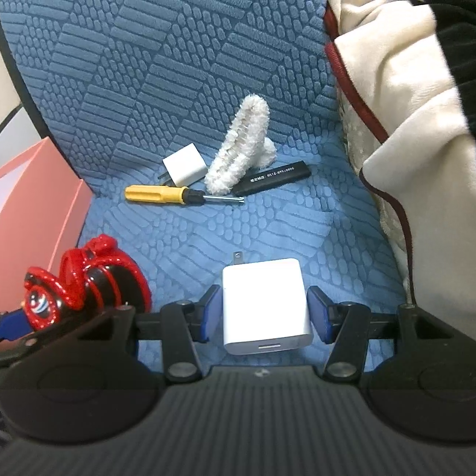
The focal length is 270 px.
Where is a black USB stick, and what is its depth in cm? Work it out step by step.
Pixel: (292, 172)
Edge pixels: (231, 190), (308, 168)
Size in the image = sqrt((308 - 231)^2 + (190 - 168)^2) = 80 px
True size: about 8.7 cm
Distance from the camera = focal length * true size / size in the image = 270 * 8.7 / 80 = 29.4 cm
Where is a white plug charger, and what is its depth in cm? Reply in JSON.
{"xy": [266, 316], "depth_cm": 12.6}
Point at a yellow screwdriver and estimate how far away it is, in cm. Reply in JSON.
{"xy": [153, 194], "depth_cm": 29.9}
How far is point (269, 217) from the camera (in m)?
0.27
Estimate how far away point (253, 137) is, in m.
0.27
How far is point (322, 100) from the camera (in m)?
0.28
